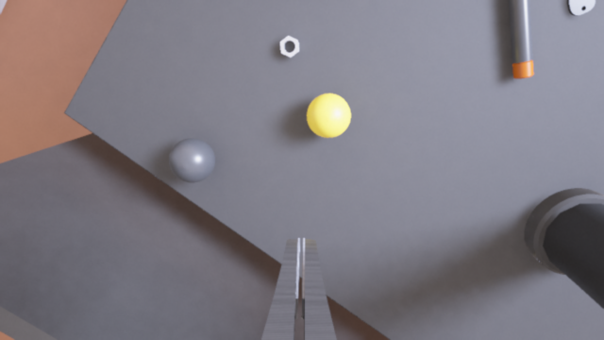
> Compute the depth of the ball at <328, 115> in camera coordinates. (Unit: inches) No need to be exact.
12in
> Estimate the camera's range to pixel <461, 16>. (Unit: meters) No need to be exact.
0.32m
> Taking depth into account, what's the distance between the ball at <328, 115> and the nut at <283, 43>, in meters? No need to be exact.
0.08m
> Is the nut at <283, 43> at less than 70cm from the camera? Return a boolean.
True
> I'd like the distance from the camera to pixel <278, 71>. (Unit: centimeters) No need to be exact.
34cm
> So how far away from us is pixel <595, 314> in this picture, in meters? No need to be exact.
0.40m
